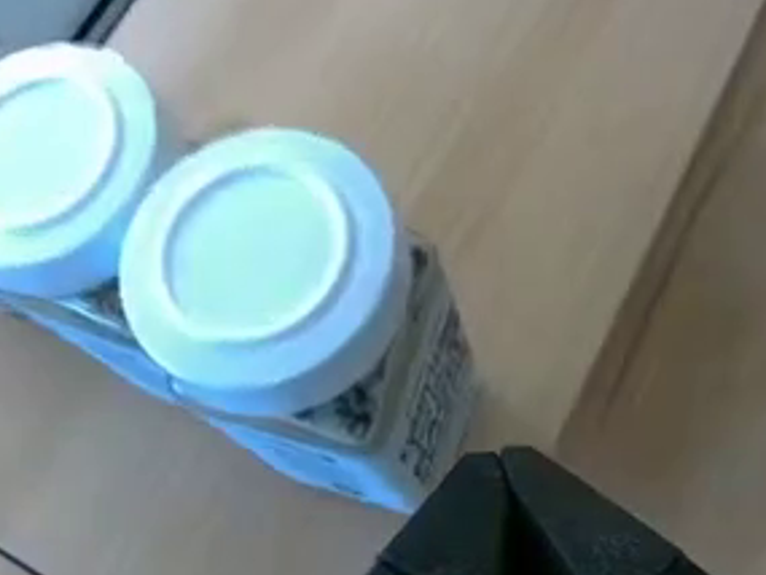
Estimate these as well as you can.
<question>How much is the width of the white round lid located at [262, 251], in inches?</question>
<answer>1.7</answer>
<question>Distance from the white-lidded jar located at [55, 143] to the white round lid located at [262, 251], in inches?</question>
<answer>1.8</answer>
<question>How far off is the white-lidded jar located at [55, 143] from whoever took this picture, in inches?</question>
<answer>5.8</answer>
